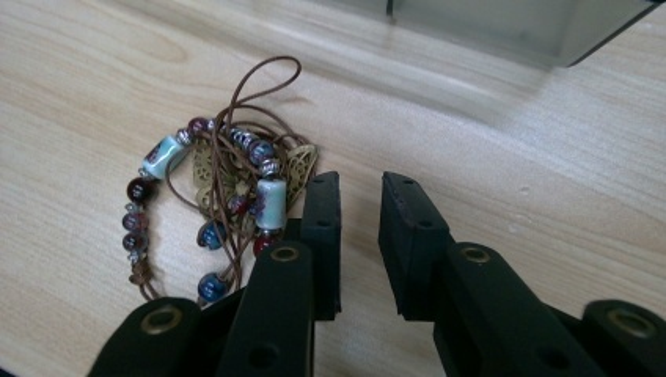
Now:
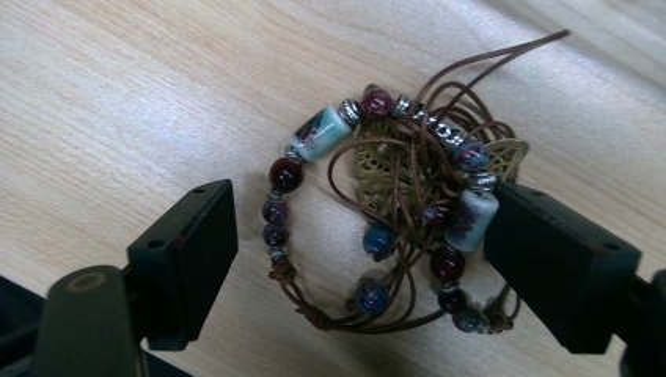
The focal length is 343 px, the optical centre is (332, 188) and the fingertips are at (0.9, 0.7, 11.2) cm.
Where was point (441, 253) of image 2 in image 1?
[260, 237]
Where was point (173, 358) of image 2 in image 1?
out of view
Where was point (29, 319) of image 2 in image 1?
out of view
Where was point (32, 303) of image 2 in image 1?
out of view
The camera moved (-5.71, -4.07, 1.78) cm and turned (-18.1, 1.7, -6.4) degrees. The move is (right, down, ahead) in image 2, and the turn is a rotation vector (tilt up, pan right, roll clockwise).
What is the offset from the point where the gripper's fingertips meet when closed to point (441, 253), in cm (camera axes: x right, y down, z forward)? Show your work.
Match in image 1: (260, 237)
Lens distortion: small
Corrected for the turn = (260, 237) rotated by (18.1, -1.7, 6.4) degrees = (250, 119)
Disparity in x = 250 - 441 = -191 px
Pixels from centre = 250 - 332 = -82 px
Depth = (focal length * move right - pixels from centre * move ahead) / disparity = (343 * (-5.71) - (-82) * 1.78) / (-191) = (-1958.53 - (-145.96)) / (-191) = -1812.57 / (-191) = 9.5 cm
Right of the camera = (x - centre x) * depth / focal length = (441 - 332) * 9.5 / 343 = 3.0 cm
Down from the camera = (y - centre y) * depth / focal length = (253 - 188) * 9.5 / 343 = 1.8 cm
Offset = (right, down, depth) - fingertips = (3.0, 1.8, 9.5) - (0.9, 0.7, 11.2) = (2.1, 1.1, -1.7) cm
Would closing now pinch that exact spot? maybe
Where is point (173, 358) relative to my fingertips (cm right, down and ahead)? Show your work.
Match in image 1: out of view, so can't triangulate
Estimated depth ≈ 11.8 cm
Right of the camera = (x - centre x) * depth / focal length = (173 - 332) * 11.8 / 343 = -5.5 cm
Down from the camera = (y - centre y) * depth / focal length = (358 - 188) * 11.8 / 343 = 5.8 cm
Offset = (right, down, depth) - fingertips = (-5.5, 5.8, 11.8) - (0.9, 0.7, 11.2) = (-6.4, 5.1, 0.6) cm
Would closing now pinch that exact spot? no
